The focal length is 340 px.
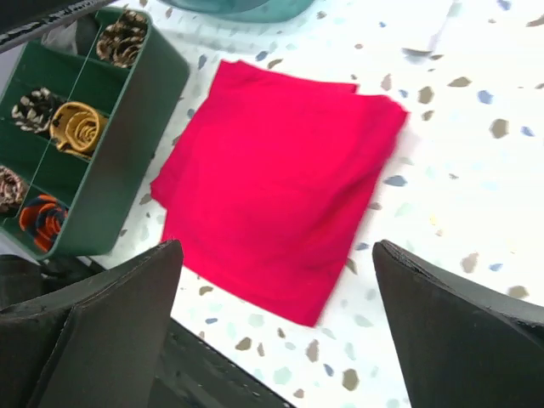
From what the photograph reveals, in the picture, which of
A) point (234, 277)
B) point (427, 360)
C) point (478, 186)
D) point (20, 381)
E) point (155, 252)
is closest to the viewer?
point (20, 381)

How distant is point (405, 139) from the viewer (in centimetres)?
31.9

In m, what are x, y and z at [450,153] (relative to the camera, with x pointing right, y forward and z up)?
(0.156, 0.301, 0.051)

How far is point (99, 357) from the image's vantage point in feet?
0.272

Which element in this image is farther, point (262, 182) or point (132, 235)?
point (132, 235)

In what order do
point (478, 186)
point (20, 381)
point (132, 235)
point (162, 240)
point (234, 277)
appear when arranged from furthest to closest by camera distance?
point (132, 235)
point (162, 240)
point (234, 277)
point (478, 186)
point (20, 381)

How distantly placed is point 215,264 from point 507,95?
0.323 m

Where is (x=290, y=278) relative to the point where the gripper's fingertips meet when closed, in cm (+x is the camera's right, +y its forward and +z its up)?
(1.3, 17.6, -4.9)

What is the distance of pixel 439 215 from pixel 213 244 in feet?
0.750

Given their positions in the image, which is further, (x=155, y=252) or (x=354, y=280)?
(x=354, y=280)

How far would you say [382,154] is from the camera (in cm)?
29.6

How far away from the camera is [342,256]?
315 mm

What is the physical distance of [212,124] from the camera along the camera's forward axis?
390 mm

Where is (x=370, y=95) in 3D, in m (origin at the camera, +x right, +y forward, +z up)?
(0.090, 0.327, 0.111)

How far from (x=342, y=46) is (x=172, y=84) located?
8.45 inches

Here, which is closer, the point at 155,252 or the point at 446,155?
the point at 155,252

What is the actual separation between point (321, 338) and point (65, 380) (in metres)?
0.274

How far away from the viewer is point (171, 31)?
475mm

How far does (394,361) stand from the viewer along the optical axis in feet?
0.946

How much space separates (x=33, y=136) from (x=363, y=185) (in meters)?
0.497

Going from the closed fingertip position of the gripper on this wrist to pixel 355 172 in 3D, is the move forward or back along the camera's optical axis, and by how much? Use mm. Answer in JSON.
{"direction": "forward", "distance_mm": 153}

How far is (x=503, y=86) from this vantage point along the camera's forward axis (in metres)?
0.294

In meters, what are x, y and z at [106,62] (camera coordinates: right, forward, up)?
(-0.215, 0.413, 0.183)

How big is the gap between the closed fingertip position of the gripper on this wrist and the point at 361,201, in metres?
0.180

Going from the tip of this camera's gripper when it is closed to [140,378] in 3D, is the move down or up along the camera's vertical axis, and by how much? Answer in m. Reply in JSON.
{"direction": "down", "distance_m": 0.037}

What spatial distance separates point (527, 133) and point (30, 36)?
0.340 metres

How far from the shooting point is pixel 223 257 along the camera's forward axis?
0.361m
